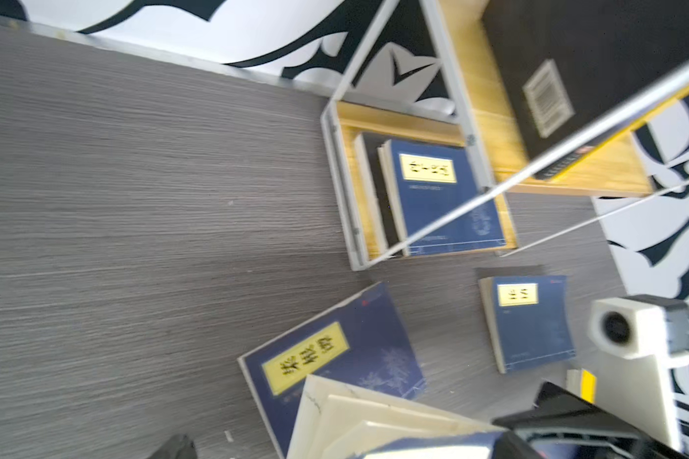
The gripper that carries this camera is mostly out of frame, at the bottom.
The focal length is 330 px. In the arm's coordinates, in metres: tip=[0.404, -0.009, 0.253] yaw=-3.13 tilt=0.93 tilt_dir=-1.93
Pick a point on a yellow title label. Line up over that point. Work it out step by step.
Yellow title label: pixel (307, 356)
Spot straight below the gripper: (221, 424)
Gap right in the picture ≈ 0.076 m
Gap up in the picture ≈ 0.058 m
Picture right, in the arm's axes = (cos(yaw), sin(yaw)) = (cos(-3.13), sin(-3.13)) = (-1.000, -0.012)
Picture up, in the arm's axes = (-sin(yaw), cos(yaw)) = (0.012, -1.000)
Move = gap right * picture right + gap up * picture up = 0.076 * (-1.000, -0.012) + 0.058 * (0.012, -1.000) = (-0.075, -0.059) m
Target = tip + move = (0.404, -0.009) + (-0.075, -0.059) = (0.329, -0.068) m
Length of the move = sqrt((-0.075)^2 + (-0.059)^2) = 0.095 m
Lined up to begin with (within 0.02 m)? 0.095 >= 0.02, so no
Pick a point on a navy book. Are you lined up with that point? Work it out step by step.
Navy book: pixel (350, 345)
Spot straight below the gripper: (221, 424)
Gap right in the picture ≈ 0.126 m
Gap up in the picture ≈ 0.071 m
Picture right, in the arm's axes = (cos(yaw), sin(yaw)) = (cos(-3.13), sin(-3.13)) = (-1.000, -0.012)
Picture up, in the arm's axes = (-sin(yaw), cos(yaw)) = (0.012, -1.000)
Move = gap right * picture right + gap up * picture up = 0.126 * (-1.000, -0.012) + 0.071 * (0.012, -1.000) = (-0.125, -0.073) m
Target = tip + move = (0.404, -0.009) + (-0.125, -0.073) = (0.279, -0.082) m
Length of the move = sqrt((-0.125)^2 + (-0.073)^2) = 0.145 m
Lined up (within 0.02 m)? 0.145 >= 0.02, so no
